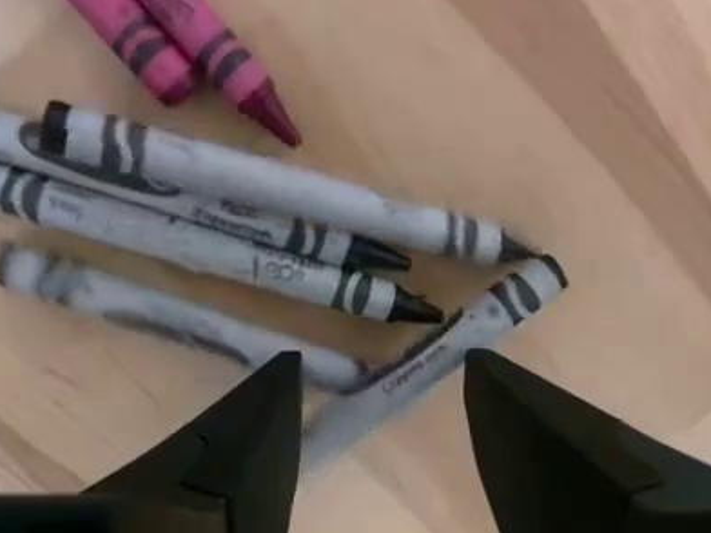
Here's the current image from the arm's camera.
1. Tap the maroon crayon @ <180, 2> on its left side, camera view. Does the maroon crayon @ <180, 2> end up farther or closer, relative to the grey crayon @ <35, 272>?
Farther
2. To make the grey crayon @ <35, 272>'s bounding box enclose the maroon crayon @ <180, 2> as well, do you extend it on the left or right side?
Right
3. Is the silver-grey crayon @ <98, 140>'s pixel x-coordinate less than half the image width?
Yes
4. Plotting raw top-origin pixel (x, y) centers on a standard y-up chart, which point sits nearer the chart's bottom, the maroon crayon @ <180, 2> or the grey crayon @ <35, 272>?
The maroon crayon
